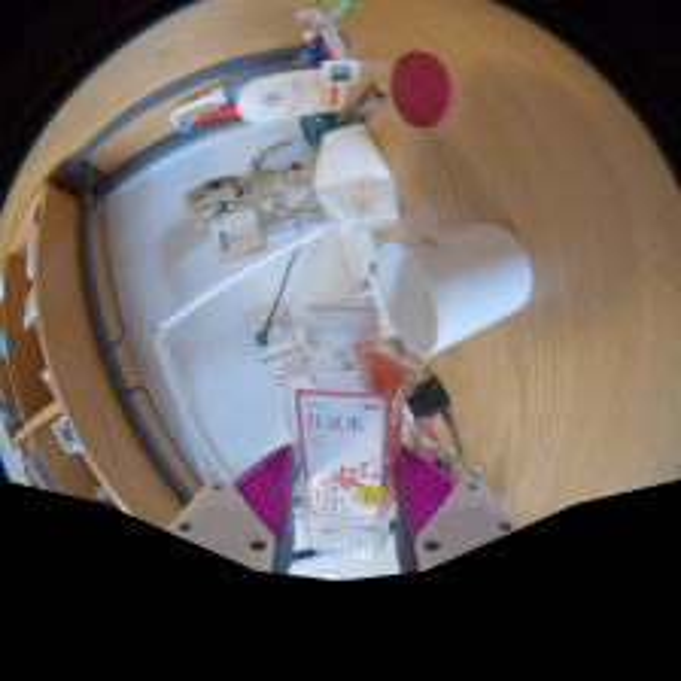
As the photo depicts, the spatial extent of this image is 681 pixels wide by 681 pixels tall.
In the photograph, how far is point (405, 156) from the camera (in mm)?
217

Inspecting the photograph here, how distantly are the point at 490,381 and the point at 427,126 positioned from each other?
0.813 ft

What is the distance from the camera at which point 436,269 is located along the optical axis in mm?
127

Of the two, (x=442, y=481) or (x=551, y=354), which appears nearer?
(x=442, y=481)

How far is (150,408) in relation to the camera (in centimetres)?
40.1

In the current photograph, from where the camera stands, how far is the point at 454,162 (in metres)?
0.163

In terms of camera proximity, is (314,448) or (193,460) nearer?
(314,448)

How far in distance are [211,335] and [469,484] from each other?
48.4cm

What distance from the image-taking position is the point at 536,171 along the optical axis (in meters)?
0.098

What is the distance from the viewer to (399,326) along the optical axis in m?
0.184

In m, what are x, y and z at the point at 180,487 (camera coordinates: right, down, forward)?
(-0.301, 0.279, 0.370)

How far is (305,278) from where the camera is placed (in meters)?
0.482

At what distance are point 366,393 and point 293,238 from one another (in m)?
0.360

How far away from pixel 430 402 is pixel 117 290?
0.626 metres

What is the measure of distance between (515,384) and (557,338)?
7.2 cm

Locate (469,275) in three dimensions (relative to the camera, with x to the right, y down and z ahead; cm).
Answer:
(7.0, -3.5, 13.0)

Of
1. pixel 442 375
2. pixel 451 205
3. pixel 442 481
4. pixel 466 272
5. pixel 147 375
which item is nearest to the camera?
pixel 442 481

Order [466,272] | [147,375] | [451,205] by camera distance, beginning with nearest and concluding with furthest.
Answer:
1. [466,272]
2. [451,205]
3. [147,375]

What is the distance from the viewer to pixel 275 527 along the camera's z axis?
73mm

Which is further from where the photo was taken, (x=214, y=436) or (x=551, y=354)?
(x=214, y=436)

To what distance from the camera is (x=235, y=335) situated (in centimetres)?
47.3

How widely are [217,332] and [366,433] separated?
1.429 ft

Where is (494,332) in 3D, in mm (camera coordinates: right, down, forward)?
(135, -6, 208)
